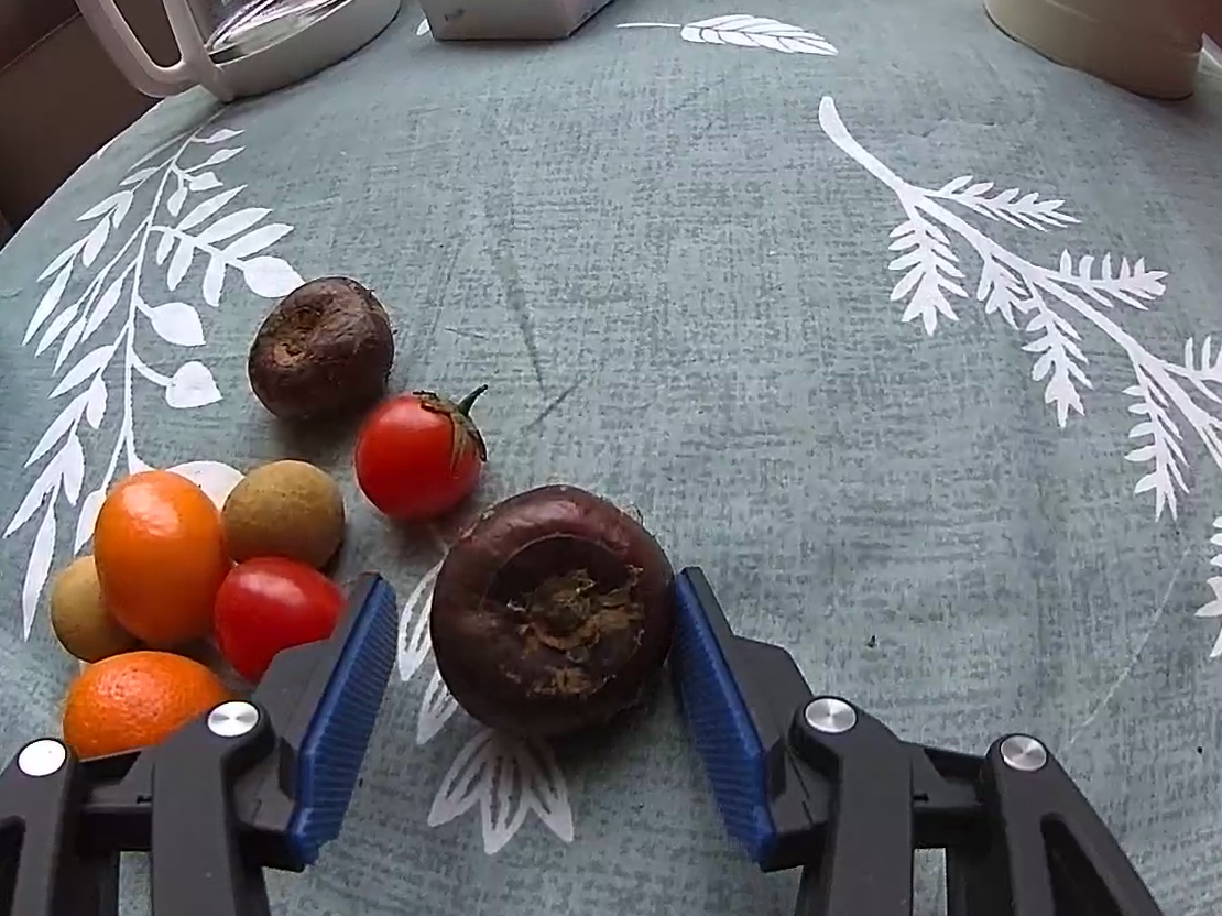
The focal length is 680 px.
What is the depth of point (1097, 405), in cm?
11.9
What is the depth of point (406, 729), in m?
0.12
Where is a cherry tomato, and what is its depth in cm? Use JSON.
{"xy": [417, 455], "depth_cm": 14.1}
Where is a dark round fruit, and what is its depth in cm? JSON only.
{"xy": [552, 599], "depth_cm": 10.7}
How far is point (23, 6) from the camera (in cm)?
55.2
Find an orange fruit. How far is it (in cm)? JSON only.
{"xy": [124, 704], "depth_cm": 10.3}
